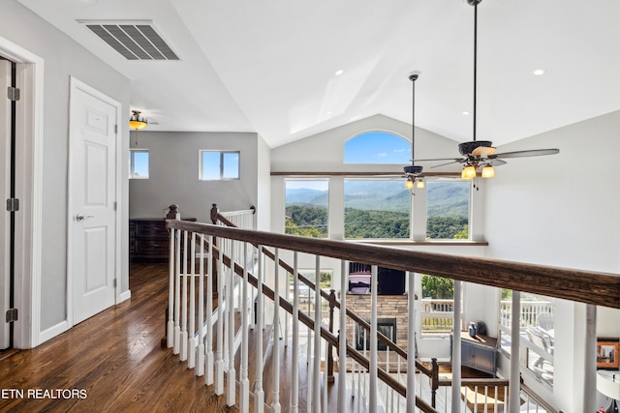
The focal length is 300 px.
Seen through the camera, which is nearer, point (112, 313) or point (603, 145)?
point (112, 313)

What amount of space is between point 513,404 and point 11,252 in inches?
120

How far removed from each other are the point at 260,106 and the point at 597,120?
17.4ft

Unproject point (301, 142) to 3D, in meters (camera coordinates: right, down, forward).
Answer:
(-0.21, -1.67, 7.90)

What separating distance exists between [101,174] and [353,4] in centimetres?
285

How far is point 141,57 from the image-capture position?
2875 millimetres

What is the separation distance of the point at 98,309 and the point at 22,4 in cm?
253

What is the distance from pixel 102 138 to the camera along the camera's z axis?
2.98 m

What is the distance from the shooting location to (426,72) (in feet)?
16.4

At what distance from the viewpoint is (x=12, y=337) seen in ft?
7.23

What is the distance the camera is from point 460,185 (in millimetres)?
8109

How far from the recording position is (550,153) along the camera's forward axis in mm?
2805

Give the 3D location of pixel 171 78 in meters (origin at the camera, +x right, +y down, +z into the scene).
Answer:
(-1.52, -1.41, 3.34)

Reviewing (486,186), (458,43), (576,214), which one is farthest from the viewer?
(486,186)

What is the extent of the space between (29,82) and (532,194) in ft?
25.4

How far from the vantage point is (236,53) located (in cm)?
290

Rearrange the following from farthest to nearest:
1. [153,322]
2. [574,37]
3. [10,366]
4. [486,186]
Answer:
[486,186]
[574,37]
[153,322]
[10,366]

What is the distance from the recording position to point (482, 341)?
7238 millimetres

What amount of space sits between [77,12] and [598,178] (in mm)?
6765

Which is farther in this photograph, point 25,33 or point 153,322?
point 153,322

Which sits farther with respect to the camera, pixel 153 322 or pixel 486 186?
pixel 486 186

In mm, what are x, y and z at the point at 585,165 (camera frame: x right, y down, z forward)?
(4519, -667, 4965)

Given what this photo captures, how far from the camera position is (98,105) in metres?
2.91
